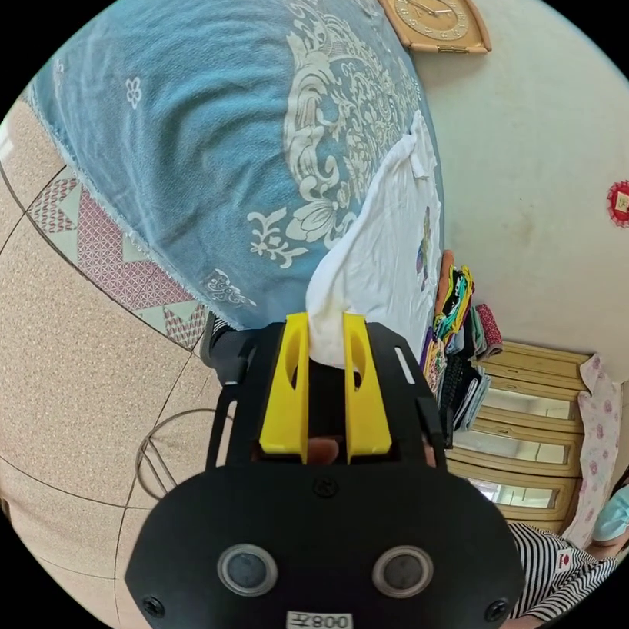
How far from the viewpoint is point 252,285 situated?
304 mm

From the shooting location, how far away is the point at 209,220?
210 millimetres

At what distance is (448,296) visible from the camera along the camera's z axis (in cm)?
126.1

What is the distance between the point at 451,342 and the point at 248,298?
1.84 metres

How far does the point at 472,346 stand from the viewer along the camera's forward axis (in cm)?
156.3

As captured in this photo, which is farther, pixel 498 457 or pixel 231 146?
pixel 498 457

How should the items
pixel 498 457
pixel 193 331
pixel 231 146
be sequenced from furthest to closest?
1. pixel 498 457
2. pixel 193 331
3. pixel 231 146

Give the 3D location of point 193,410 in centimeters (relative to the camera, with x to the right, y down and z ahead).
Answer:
(-53.0, 40.6, 79.7)

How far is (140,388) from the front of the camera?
0.60 m

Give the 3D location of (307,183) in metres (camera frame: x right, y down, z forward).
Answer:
(-0.007, -0.115, 0.170)

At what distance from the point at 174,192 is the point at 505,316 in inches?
104.50

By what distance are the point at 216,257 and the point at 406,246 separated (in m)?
0.41

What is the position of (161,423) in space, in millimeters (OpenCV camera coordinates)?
(-624, 425, 674)

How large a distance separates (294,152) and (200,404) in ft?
3.22

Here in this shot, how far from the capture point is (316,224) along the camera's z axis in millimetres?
199

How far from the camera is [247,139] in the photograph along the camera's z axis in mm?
134

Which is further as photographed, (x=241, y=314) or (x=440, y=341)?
(x=440, y=341)

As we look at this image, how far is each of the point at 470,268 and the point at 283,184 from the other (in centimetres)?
196.5

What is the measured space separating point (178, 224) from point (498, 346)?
214.7 centimetres

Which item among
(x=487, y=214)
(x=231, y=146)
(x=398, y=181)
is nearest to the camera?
(x=231, y=146)

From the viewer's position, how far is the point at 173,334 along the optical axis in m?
0.70

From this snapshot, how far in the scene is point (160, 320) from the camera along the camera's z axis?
657 millimetres

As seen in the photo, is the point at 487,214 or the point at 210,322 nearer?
the point at 210,322
